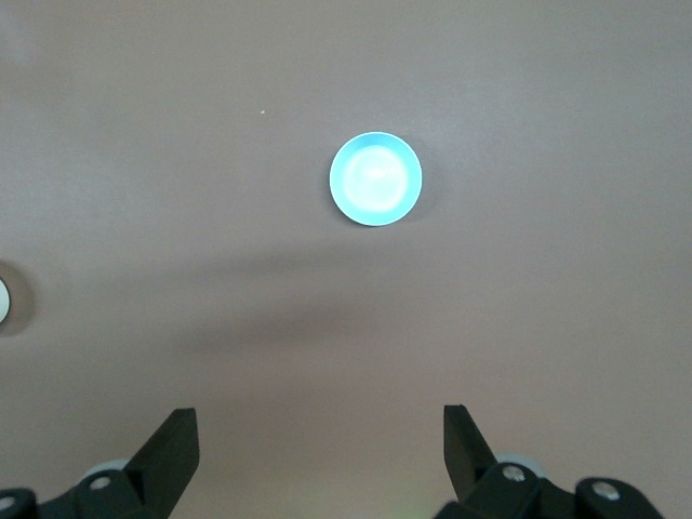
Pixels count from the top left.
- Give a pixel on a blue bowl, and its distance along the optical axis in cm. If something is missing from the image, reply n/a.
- (376, 178), 58.4 cm
